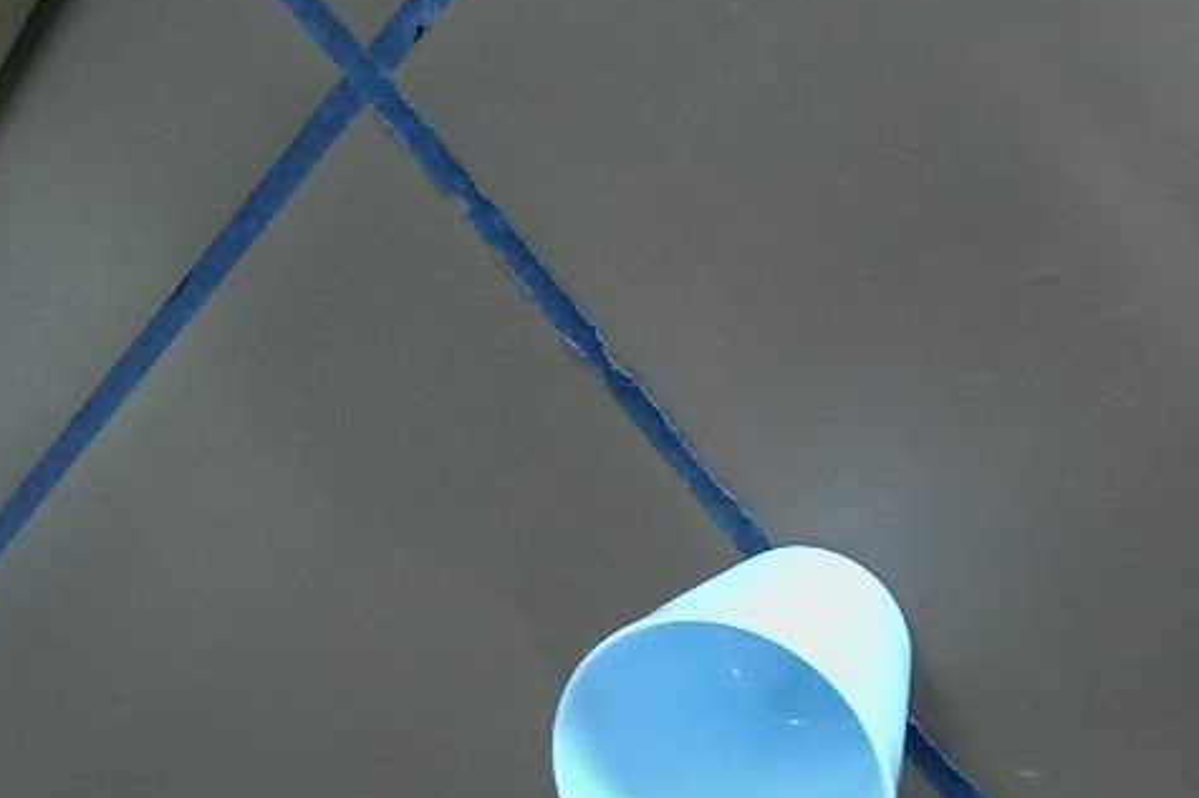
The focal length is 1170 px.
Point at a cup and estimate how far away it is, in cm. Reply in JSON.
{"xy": [728, 733], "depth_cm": 30.9}
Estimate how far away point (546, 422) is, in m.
0.332
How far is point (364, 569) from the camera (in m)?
0.363
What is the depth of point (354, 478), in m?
0.356
